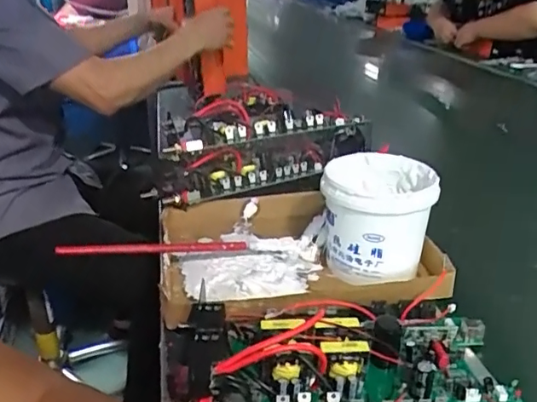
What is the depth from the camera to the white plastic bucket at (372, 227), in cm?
61.7
